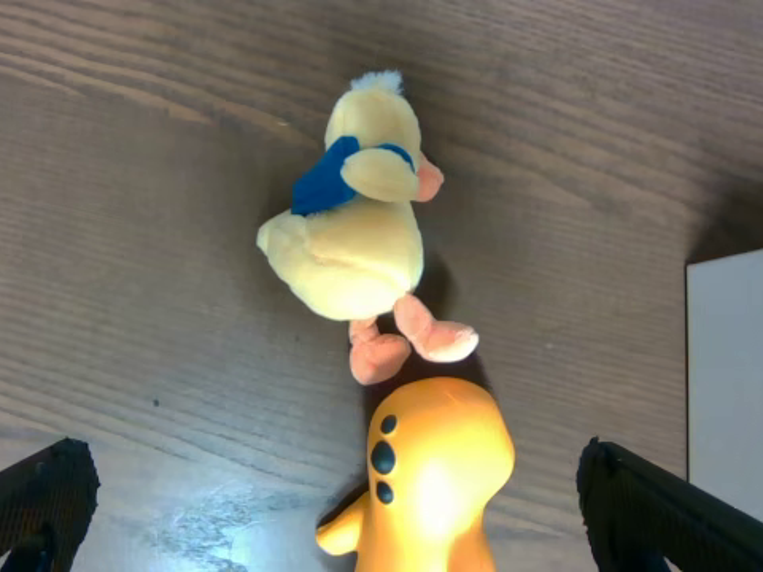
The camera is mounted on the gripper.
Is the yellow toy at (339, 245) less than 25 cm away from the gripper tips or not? Yes.
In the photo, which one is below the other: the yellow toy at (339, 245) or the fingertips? The fingertips.
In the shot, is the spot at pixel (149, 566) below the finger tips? Yes.
